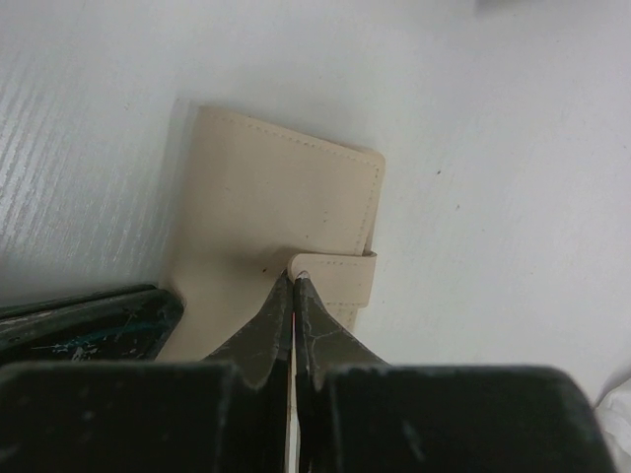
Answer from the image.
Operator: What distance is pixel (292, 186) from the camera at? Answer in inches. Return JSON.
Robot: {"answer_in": 5.9}
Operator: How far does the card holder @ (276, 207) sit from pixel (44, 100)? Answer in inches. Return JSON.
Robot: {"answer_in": 3.2}
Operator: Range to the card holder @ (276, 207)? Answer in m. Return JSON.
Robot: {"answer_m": 0.151}
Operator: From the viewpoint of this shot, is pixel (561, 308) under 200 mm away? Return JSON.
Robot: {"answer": false}
